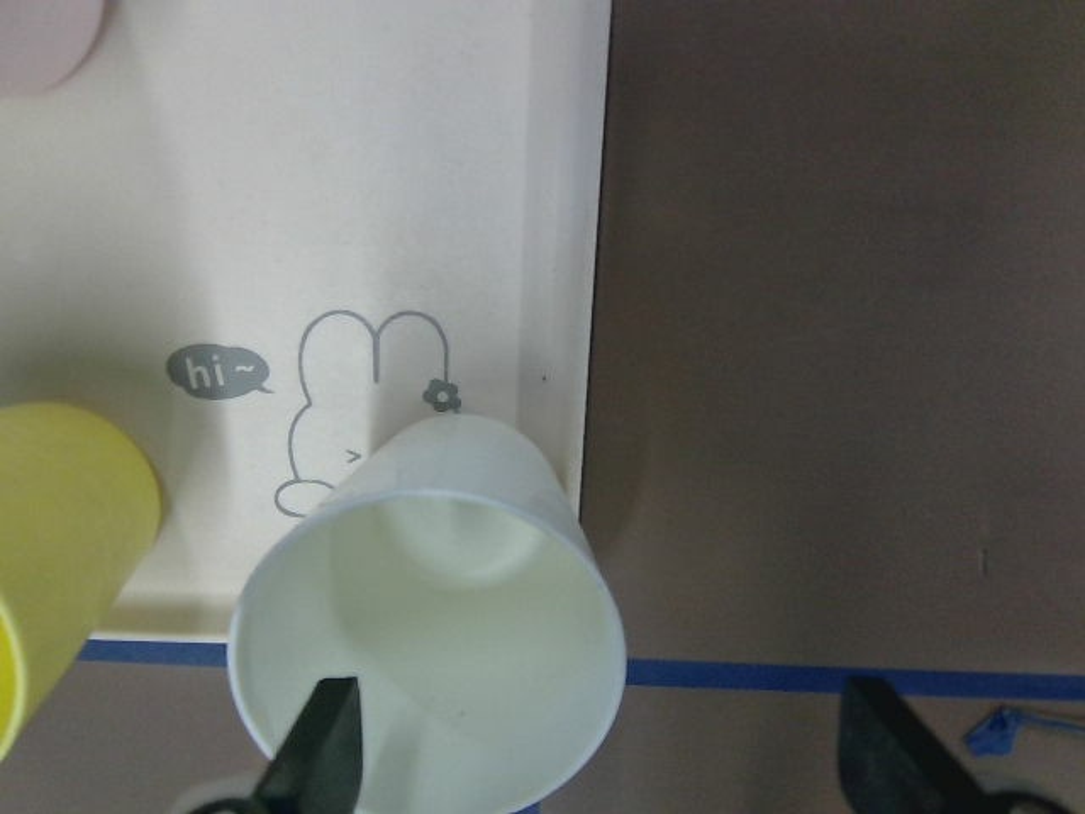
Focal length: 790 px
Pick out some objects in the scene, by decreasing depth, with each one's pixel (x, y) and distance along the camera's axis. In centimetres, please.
white plastic cup: [453, 574], 24.1 cm
white tray: [251, 238], 21.1 cm
yellow cup: [80, 502], 18.5 cm
pale pink object: [43, 43], 17.5 cm

